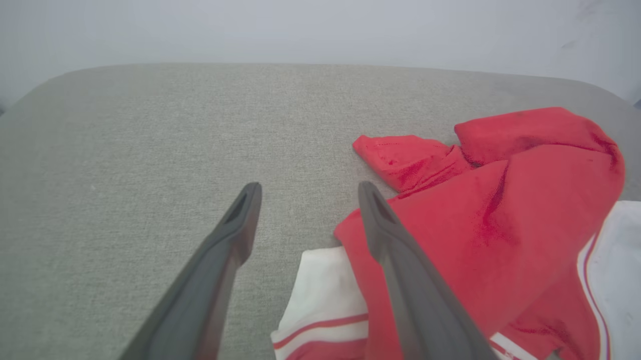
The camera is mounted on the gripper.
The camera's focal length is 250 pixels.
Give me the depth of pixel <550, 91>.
417 millimetres
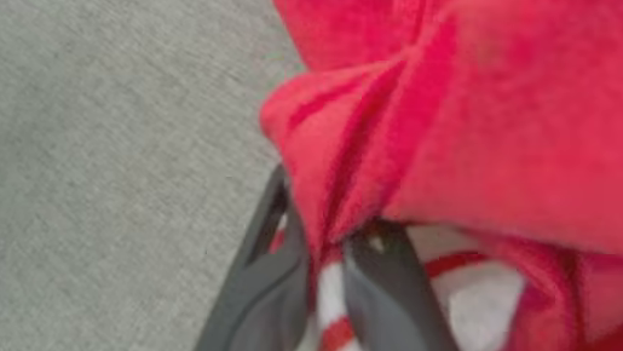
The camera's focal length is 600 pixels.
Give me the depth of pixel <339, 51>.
170 millimetres
